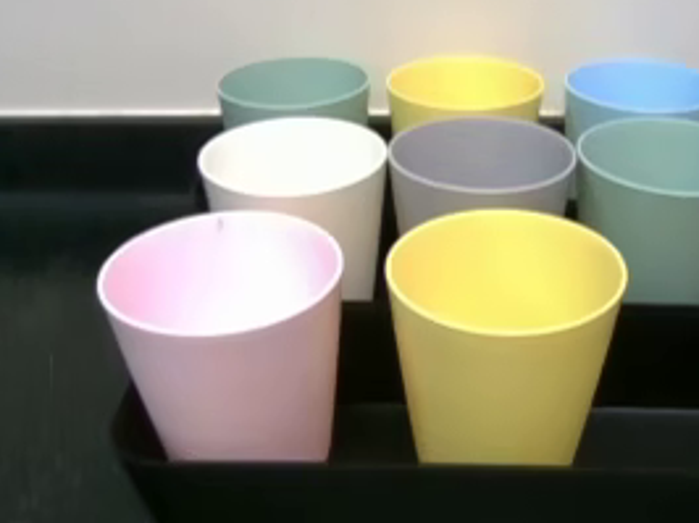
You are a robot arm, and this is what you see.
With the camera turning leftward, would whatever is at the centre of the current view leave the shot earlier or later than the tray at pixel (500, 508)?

later

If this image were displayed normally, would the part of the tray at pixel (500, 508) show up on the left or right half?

right

